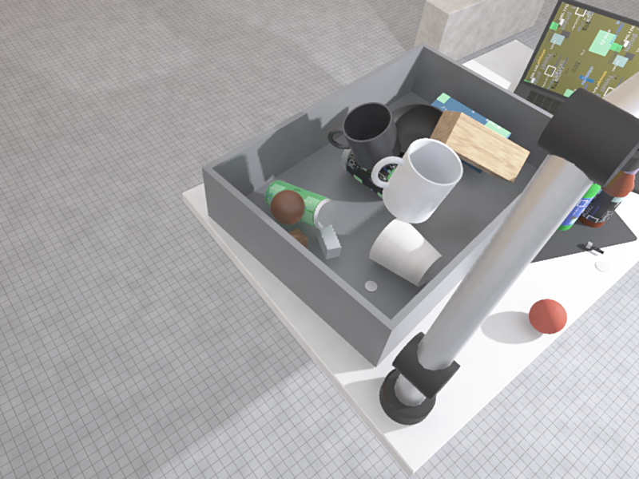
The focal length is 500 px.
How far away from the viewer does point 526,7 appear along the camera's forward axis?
251.1 centimetres

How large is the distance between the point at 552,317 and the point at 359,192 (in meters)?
0.401

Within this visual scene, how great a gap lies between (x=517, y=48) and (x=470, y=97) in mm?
409

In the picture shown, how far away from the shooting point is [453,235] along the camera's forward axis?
36.15 inches

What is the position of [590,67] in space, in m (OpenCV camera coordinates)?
(0.619, -0.393, 1.136)

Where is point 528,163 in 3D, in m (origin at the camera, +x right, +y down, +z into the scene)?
(0.444, -0.162, 1.059)

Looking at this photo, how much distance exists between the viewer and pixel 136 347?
4.549 ft

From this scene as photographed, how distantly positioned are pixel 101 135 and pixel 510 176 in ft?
5.133

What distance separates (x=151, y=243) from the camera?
63.16 inches

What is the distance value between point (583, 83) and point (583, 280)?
53.7cm

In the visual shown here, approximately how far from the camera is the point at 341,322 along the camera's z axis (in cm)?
74.7

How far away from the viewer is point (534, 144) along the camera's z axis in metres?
1.025

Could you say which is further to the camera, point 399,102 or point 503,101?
point 399,102

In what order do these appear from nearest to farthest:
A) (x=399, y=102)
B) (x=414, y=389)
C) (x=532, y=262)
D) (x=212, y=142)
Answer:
(x=414, y=389) < (x=532, y=262) < (x=399, y=102) < (x=212, y=142)

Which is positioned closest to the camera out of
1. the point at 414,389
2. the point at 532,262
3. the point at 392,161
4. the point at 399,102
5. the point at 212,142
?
the point at 414,389

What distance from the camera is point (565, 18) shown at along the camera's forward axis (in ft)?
3.628

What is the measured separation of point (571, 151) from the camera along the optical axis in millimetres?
404

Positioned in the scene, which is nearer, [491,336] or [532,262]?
[491,336]

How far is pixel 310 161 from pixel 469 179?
32.5 cm

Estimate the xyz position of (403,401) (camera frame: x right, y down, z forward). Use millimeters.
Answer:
(115, 222, 681)

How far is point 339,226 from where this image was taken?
907mm

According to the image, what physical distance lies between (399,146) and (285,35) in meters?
1.778
